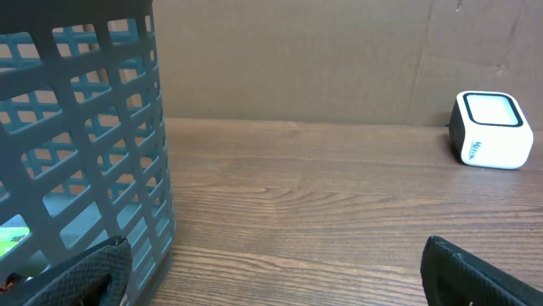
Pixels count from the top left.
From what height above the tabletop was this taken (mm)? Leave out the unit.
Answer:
249
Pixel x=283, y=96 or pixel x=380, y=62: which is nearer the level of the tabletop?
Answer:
pixel x=283, y=96
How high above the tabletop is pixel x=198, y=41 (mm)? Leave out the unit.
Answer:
172
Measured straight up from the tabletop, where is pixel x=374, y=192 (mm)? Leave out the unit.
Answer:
0
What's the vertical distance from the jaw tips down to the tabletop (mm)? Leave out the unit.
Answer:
173
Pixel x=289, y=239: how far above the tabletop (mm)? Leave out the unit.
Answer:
0
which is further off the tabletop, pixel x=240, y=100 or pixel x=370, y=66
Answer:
pixel x=370, y=66
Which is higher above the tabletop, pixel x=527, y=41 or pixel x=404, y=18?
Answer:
pixel x=404, y=18
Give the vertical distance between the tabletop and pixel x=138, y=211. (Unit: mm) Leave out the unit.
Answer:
113
